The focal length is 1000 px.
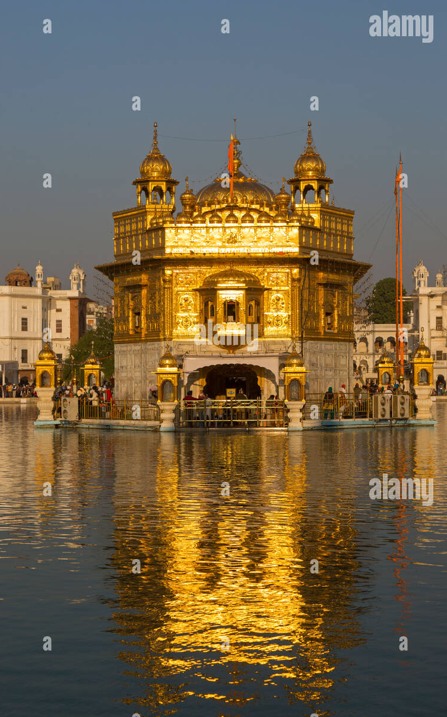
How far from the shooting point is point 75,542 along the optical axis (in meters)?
11.5

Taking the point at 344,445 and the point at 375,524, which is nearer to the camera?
the point at 375,524

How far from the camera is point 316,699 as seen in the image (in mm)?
6289

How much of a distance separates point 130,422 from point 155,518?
2155 cm

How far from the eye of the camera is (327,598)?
8.78 meters

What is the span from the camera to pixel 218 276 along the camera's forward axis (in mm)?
42205

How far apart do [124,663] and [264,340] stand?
118ft

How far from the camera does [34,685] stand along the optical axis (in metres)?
6.64

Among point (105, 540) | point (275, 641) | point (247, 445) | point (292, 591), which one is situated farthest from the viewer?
point (247, 445)

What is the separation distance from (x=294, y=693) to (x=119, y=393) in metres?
40.5

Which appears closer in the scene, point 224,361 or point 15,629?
point 15,629

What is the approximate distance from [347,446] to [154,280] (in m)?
20.0

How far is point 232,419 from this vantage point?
33.6 meters

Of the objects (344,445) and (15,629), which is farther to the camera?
(344,445)

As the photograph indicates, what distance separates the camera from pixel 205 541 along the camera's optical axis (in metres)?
11.5

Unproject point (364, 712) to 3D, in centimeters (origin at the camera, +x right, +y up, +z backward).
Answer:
(86, -216, -610)

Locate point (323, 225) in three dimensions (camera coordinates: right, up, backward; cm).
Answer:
(455, 605, -4567)

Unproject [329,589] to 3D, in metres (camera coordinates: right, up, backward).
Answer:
(0.97, -2.11, -9.14)

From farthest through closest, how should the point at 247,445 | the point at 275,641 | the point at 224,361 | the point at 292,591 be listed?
1. the point at 224,361
2. the point at 247,445
3. the point at 292,591
4. the point at 275,641

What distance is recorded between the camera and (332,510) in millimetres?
13900

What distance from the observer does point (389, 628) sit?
7811 millimetres

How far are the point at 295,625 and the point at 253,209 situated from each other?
3742 centimetres

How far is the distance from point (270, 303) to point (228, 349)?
2850 millimetres
